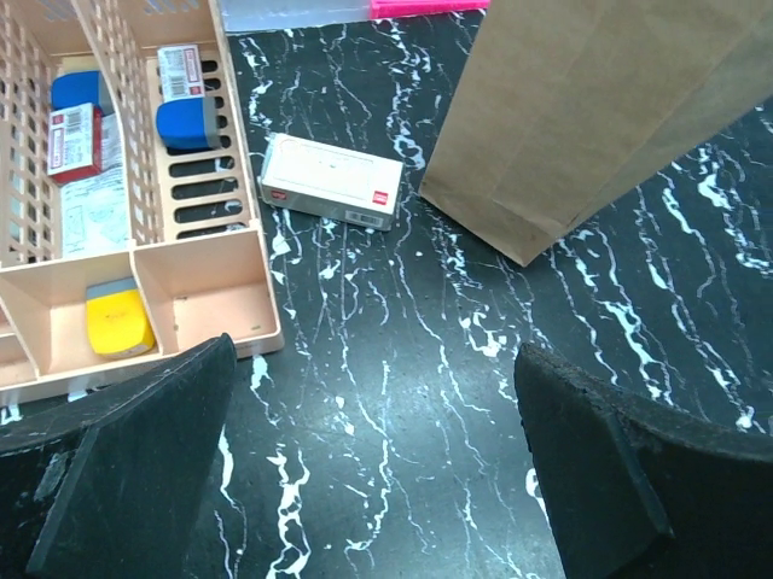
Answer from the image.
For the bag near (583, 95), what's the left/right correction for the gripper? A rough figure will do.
Right 12 cm
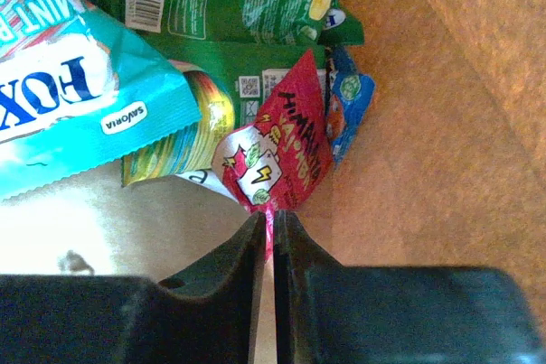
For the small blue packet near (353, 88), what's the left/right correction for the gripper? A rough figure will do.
Right 5 cm
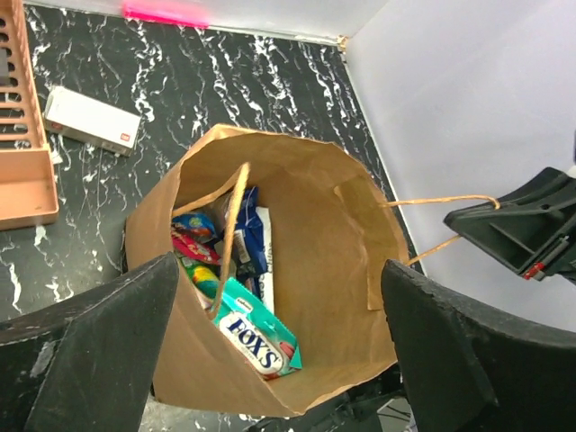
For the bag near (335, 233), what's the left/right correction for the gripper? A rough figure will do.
Right 6 cm
